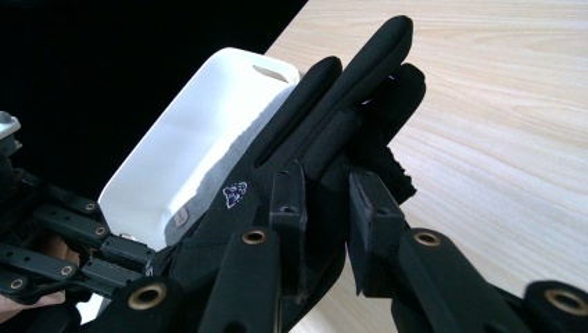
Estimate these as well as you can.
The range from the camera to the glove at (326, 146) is 0.096 metres.
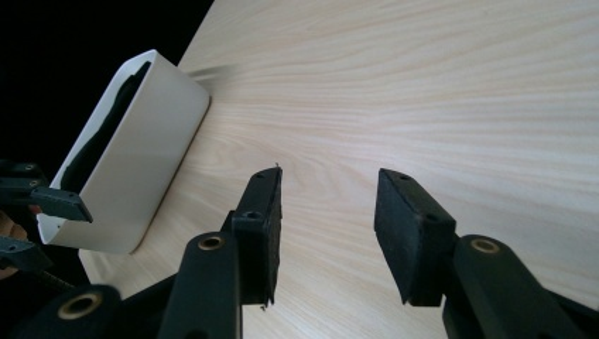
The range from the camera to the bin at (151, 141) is 0.393 metres.
